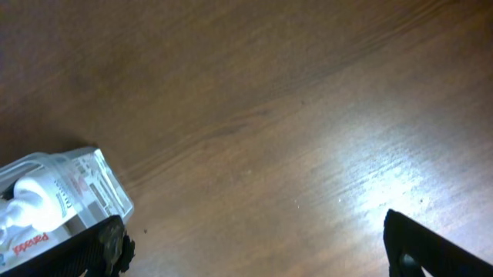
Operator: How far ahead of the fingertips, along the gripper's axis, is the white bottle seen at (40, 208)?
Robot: 0.120 m
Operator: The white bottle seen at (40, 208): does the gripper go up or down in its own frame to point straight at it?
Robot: Down
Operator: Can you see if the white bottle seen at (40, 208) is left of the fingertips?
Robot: Yes
